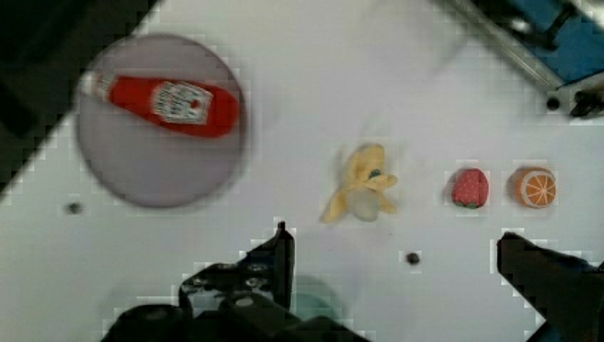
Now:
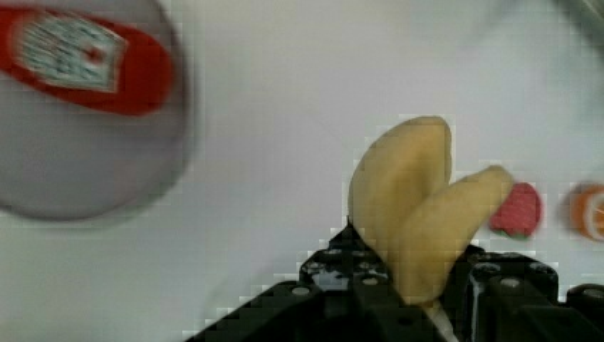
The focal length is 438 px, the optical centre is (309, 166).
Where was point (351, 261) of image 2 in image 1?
on the gripper
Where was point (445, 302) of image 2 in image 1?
moved
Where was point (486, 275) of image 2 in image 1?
on the gripper
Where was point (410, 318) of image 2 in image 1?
on the gripper
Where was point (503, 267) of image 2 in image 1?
on the gripper
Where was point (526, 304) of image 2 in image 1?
on the gripper
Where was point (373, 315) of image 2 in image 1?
on the gripper
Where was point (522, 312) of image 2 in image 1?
on the gripper
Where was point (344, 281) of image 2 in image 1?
on the gripper
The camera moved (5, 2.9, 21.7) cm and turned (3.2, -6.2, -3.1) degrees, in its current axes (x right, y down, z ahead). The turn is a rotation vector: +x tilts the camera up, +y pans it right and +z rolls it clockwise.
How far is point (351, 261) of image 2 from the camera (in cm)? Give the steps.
Match in image 1: it moves with the camera, so can't triangulate
Depth ≈ 13.3 cm
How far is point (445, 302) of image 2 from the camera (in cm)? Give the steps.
Match in image 1: it moved, so can't triangulate
Depth ≈ 16.0 cm
